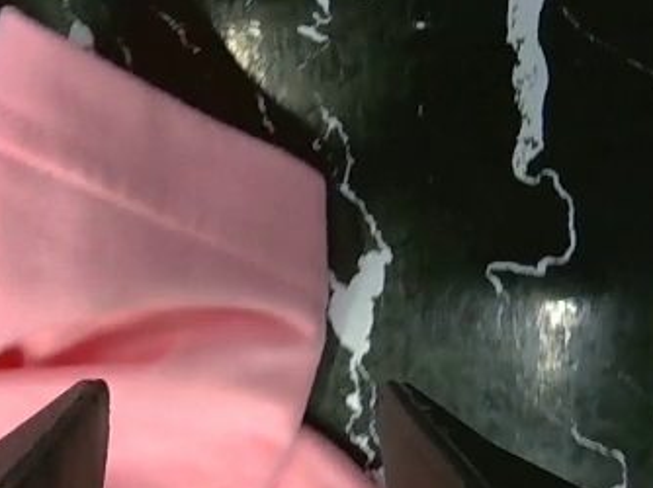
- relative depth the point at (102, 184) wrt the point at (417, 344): -27 mm
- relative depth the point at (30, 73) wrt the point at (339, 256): -28 mm
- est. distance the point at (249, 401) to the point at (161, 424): 24 mm
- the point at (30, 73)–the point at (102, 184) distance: 25 mm
